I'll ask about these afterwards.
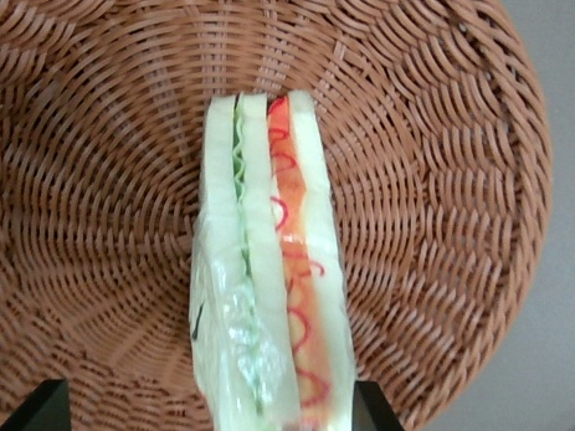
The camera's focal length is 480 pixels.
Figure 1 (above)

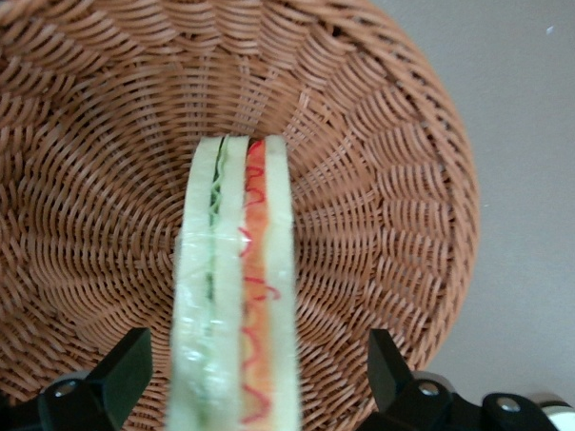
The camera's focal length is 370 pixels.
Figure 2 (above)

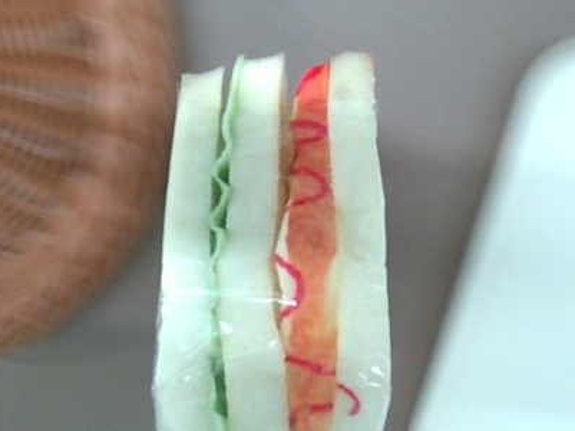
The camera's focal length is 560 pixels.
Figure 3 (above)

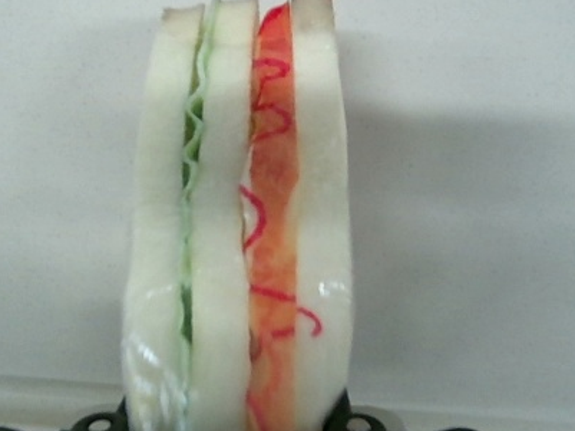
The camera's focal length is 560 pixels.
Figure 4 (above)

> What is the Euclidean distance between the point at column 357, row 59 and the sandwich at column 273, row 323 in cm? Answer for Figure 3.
About 6.4 cm.
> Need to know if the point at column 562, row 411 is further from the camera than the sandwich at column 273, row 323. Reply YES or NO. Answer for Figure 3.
YES.
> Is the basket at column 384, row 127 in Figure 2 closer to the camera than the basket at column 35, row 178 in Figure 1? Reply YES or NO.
YES.
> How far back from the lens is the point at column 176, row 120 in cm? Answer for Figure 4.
About 12.7 cm.
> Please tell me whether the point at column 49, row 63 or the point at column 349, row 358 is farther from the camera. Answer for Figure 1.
The point at column 49, row 63.
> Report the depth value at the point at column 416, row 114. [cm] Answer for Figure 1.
About 24.2 cm.
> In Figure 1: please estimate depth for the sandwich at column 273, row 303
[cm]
About 16.9 cm.
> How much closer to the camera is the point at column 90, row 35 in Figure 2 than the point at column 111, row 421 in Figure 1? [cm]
8.6 cm.
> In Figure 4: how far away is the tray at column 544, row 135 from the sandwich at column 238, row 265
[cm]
About 14.1 cm.
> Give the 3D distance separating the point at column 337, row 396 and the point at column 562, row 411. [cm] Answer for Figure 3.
About 29.0 cm.
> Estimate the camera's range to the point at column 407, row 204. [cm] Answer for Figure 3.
About 29.4 cm.
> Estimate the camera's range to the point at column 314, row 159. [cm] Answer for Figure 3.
About 11.9 cm.
